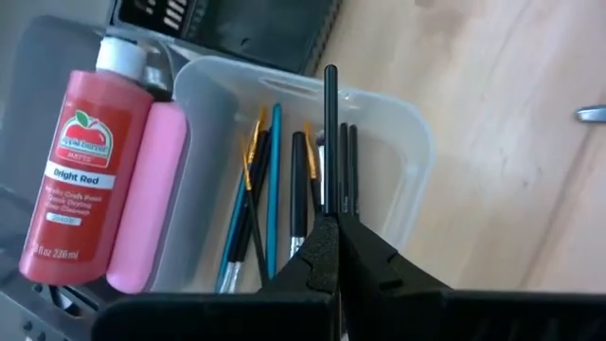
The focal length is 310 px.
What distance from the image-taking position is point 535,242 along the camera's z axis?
0.180 metres

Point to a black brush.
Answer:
(330,134)

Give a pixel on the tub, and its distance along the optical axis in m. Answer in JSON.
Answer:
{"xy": [398, 124], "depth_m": 0.203}

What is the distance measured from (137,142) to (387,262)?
0.192m

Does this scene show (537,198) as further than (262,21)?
No

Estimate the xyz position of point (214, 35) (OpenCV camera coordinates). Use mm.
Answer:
(-75, -113, 250)

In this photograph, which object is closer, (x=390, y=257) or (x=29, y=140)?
(x=390, y=257)

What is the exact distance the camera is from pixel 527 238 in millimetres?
181

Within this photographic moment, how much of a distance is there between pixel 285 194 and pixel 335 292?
17.1 centimetres

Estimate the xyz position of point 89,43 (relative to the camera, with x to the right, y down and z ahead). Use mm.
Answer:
(-151, -91, 211)

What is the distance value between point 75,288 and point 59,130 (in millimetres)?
114

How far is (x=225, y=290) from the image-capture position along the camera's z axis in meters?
0.238

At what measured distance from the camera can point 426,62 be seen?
0.199 m

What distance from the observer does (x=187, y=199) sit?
0.202 meters

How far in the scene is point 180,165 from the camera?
0.194 meters

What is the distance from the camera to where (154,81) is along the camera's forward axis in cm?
21.1

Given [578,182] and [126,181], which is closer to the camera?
[578,182]

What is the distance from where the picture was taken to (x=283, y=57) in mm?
229

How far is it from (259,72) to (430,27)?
0.121 meters
